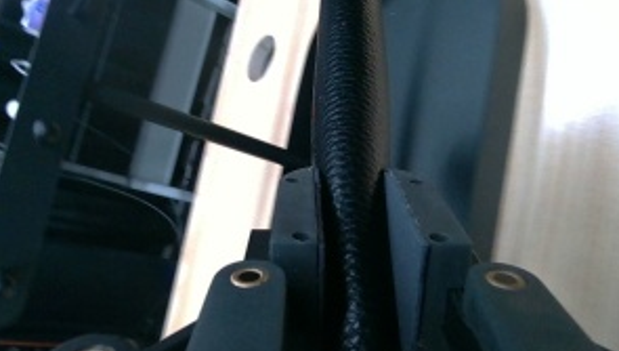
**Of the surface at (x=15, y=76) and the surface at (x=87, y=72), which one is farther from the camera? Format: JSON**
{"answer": "surface at (x=15, y=76)"}

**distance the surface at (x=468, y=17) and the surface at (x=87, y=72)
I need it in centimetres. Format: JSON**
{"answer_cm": 21.0}

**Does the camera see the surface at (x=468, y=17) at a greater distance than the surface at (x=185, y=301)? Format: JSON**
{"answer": false}

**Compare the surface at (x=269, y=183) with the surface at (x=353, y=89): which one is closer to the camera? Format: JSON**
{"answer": "surface at (x=353, y=89)"}

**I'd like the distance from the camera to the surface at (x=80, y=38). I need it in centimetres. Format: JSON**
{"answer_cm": 21.8}

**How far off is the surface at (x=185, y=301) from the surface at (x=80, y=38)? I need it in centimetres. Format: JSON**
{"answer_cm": 31.3}

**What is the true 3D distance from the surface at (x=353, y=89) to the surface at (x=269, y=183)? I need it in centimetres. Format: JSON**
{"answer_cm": 27.0}

